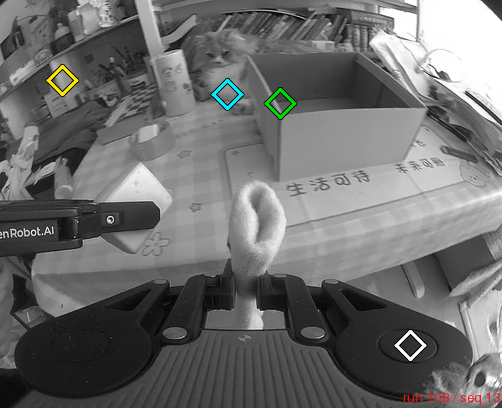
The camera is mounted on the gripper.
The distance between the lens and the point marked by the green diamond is 45.1 cm.
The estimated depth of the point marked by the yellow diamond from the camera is 58.8 cm.
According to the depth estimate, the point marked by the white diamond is 4.3 cm from the camera.
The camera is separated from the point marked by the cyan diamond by 54.8 cm.
